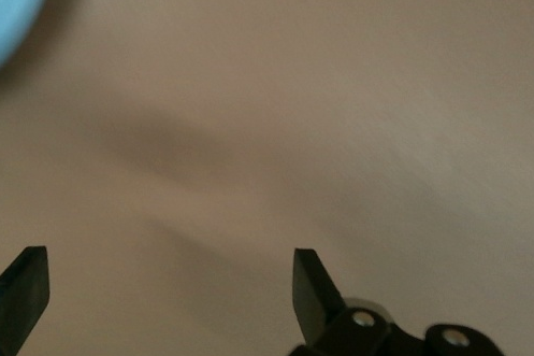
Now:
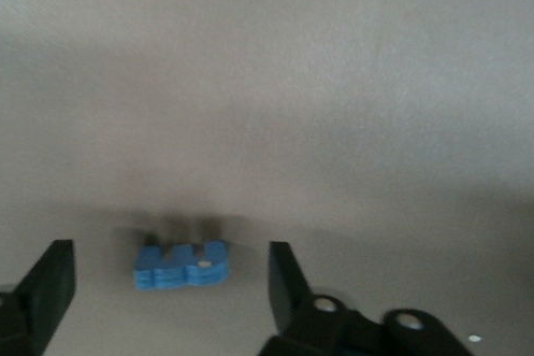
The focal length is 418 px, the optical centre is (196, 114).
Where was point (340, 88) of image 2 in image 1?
out of view
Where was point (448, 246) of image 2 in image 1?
out of view
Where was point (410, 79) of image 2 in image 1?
out of view
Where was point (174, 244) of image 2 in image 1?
out of view
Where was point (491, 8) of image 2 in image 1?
out of view
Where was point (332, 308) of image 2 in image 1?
on the gripper
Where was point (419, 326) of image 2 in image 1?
on the gripper
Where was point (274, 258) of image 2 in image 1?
on the gripper
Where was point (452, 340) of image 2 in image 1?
on the gripper
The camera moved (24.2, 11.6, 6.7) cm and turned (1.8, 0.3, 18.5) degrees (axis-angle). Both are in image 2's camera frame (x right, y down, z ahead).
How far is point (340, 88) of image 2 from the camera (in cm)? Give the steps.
Same point in image 1: out of view, so can't triangulate
Estimated depth: about 17.1 cm
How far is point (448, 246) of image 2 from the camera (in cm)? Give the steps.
Same point in image 1: out of view, so can't triangulate
Estimated depth: about 17.9 cm
